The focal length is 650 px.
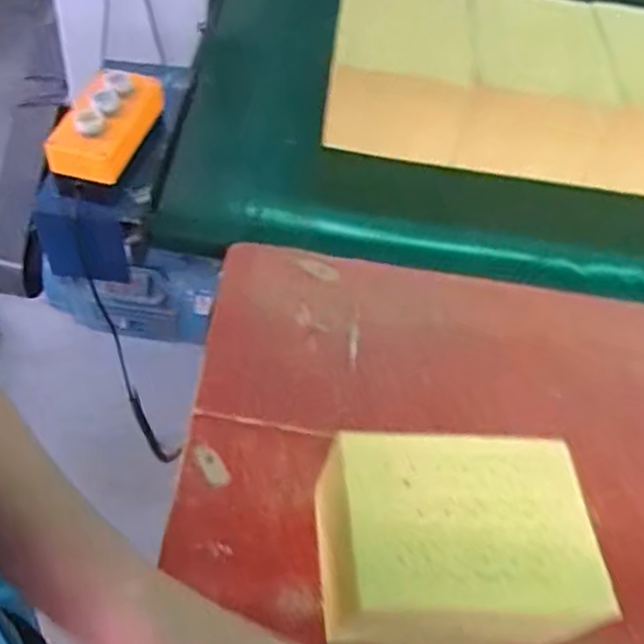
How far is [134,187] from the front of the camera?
681mm

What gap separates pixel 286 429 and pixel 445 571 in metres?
0.20

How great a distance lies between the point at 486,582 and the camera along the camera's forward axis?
40.4 cm

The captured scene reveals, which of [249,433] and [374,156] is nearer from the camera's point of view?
[249,433]

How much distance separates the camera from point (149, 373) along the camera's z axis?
1331 mm

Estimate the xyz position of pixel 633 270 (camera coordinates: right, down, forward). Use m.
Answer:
(0.339, -0.054, 0.784)

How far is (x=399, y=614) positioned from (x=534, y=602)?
3.21 inches

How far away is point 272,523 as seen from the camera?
514 millimetres

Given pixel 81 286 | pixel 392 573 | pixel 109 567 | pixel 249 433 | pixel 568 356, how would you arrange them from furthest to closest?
pixel 81 286 → pixel 568 356 → pixel 249 433 → pixel 392 573 → pixel 109 567

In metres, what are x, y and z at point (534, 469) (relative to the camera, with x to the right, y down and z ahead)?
(0.139, 0.100, 0.454)

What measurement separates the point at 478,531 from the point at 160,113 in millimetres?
559

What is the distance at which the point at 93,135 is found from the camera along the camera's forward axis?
2.071ft

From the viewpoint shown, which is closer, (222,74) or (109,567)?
(109,567)

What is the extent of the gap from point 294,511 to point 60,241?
41.1 centimetres

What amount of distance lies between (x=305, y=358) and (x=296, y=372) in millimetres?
20

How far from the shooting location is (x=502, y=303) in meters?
0.71

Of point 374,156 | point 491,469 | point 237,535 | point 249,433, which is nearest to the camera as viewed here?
point 491,469

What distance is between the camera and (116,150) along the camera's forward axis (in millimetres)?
644

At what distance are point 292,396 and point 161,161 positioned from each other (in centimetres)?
32.2

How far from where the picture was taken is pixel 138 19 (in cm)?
142.4

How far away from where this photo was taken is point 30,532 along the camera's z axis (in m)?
0.30

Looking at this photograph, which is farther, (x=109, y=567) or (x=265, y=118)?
(x=265, y=118)

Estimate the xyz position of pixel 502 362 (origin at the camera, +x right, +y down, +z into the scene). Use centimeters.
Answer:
(17.0, 4.1, 65.8)
